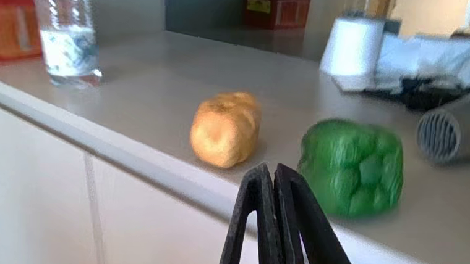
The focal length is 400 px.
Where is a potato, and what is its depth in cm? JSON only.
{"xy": [225, 127], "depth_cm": 35.5}
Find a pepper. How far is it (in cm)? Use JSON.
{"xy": [353, 167], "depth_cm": 28.5}
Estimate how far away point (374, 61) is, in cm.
72.8
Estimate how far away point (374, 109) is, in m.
0.57
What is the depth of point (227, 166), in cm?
37.3
